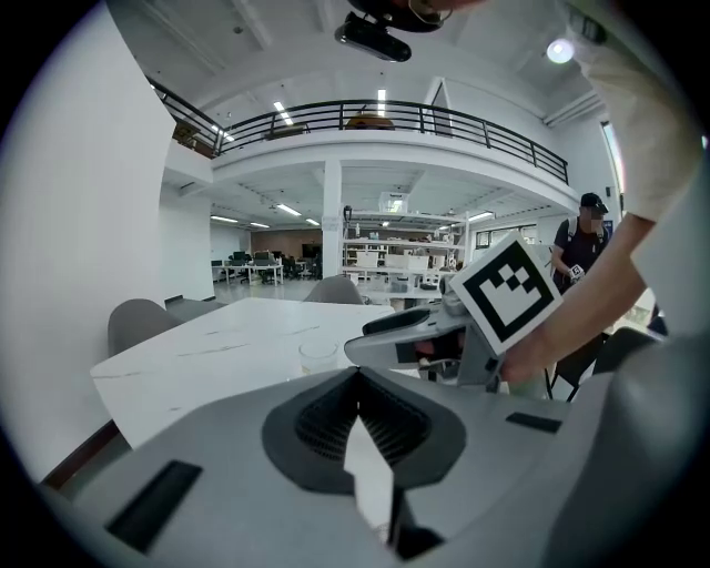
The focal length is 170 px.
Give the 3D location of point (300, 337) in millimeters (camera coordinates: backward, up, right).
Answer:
(-407, -139, -144)

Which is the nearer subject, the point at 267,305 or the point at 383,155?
the point at 267,305

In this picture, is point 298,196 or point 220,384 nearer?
point 220,384

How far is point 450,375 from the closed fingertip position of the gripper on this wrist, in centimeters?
8.8

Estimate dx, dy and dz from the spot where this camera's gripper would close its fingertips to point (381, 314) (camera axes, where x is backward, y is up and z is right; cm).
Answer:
(-50.1, -6.1, 8.4)

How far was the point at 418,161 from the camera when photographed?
2.03 m

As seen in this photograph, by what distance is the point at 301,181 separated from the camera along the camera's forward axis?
3253mm

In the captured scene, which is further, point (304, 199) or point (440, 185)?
point (304, 199)

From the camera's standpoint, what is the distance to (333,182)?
219.8 centimetres

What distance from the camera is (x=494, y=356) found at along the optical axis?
10.4cm

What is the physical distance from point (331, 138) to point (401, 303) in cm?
289.0

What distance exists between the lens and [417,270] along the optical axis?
2.50 metres

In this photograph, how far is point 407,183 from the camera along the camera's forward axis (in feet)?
10.80

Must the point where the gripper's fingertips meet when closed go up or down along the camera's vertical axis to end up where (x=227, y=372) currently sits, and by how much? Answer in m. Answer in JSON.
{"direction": "down", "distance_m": 0.112}

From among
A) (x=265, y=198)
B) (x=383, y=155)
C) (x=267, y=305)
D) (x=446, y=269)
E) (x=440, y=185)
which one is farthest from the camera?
(x=265, y=198)

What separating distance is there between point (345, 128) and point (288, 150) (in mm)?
1051

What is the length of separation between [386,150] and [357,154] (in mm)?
423

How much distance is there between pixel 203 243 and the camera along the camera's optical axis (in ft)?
11.17

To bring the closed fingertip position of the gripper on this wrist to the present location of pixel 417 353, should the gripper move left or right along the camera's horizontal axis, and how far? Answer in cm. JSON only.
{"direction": "right", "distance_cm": 4.6}

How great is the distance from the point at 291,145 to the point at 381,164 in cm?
141.5

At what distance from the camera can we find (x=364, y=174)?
9.955 ft

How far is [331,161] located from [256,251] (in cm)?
495.5

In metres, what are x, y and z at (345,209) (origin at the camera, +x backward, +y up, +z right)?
(-2.358, 1.111, -0.157)

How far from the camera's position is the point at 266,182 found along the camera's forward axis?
316.3cm

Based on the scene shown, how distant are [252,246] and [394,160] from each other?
18.769 ft

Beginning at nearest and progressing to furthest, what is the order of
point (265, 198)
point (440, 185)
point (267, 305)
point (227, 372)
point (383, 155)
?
1. point (227, 372)
2. point (267, 305)
3. point (383, 155)
4. point (440, 185)
5. point (265, 198)

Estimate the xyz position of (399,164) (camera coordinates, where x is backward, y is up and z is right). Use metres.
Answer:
(-2.167, 1.794, 0.657)
